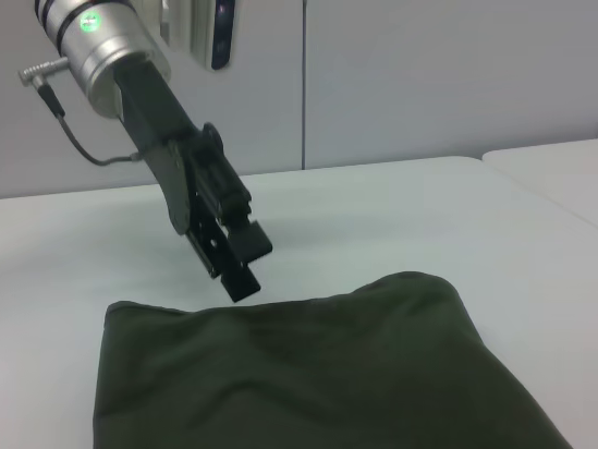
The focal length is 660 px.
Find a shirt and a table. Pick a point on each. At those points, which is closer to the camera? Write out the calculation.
Shirt: pixel (326, 414), depth ≈ 37.7 cm
Table: pixel (11, 283), depth ≈ 54.6 cm
Comparison: 37.7 < 54.6
Answer: shirt
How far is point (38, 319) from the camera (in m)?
0.494
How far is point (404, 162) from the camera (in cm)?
79.3
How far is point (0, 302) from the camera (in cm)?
52.0
